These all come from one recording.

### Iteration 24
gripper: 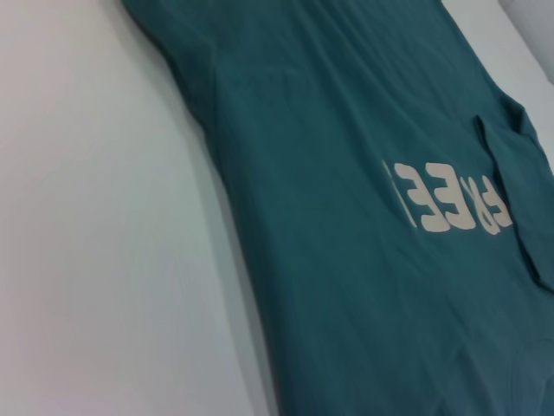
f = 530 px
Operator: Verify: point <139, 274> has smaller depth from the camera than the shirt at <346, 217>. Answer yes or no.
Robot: Yes.

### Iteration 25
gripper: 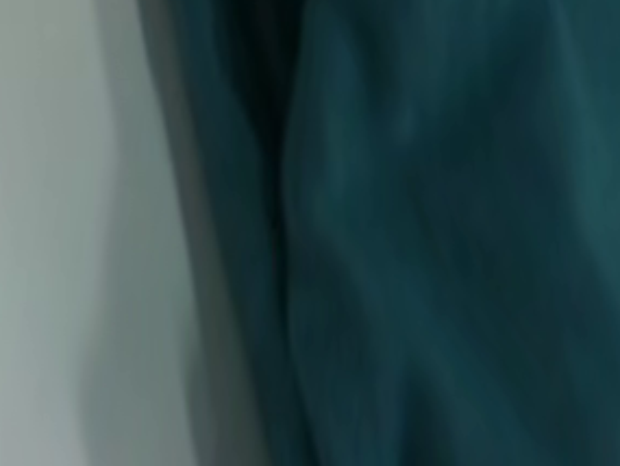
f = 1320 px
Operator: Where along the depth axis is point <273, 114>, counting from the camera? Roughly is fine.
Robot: 21 centimetres.
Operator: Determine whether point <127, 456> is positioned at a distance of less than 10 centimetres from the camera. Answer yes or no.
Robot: No.

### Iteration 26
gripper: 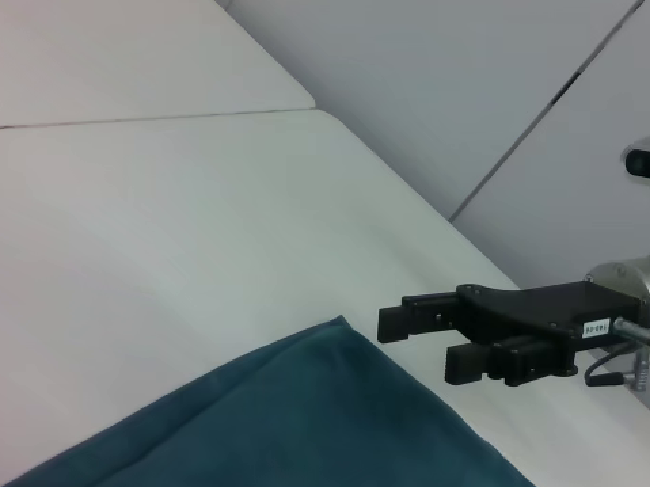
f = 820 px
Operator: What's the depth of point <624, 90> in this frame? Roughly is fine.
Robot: 85 centimetres.
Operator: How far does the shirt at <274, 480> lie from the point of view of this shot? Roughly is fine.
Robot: 46 centimetres.
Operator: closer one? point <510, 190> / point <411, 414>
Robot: Point <411, 414>.
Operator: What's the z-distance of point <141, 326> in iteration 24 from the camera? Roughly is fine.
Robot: 18 centimetres.
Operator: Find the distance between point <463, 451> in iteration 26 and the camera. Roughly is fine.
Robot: 57 centimetres.
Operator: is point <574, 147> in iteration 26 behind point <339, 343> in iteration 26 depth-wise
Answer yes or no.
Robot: Yes.
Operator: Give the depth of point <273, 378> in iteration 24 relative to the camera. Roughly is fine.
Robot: 20 centimetres.
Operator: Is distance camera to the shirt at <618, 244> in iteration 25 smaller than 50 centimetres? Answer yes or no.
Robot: Yes.
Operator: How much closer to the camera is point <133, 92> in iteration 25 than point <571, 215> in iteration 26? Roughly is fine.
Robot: 70 centimetres.
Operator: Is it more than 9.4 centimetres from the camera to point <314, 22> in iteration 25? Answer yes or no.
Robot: Yes.
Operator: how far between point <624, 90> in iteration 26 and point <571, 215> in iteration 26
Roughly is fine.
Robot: 14 centimetres.
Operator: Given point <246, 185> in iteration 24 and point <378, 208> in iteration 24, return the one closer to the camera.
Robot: Point <246, 185> in iteration 24.
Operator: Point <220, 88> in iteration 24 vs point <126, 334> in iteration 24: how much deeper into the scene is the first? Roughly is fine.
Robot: 8 centimetres.
